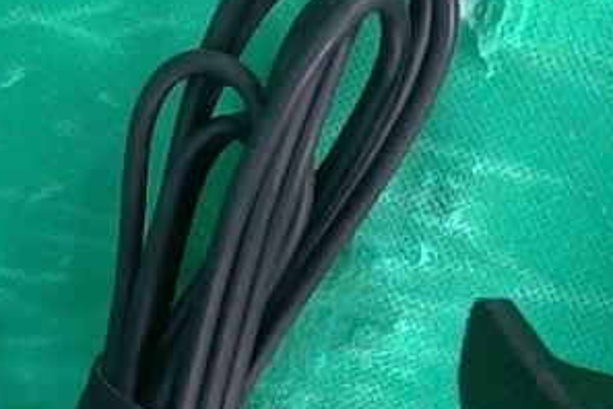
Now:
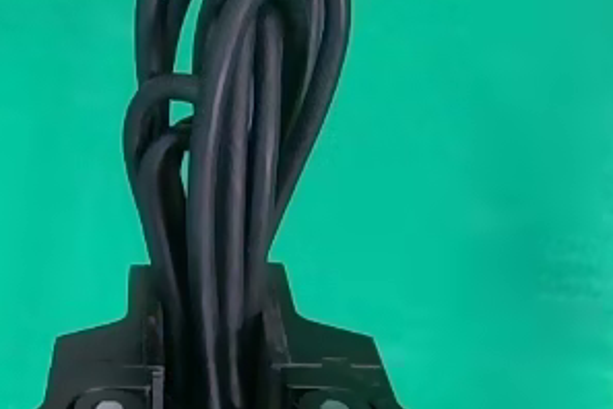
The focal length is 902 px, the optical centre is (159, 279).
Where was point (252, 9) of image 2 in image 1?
moved
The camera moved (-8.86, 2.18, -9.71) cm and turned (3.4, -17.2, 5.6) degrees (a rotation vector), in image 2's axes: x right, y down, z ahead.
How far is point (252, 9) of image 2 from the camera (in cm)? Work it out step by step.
Same point in image 1: it moved, so can't triangulate
Depth ≈ 13.6 cm
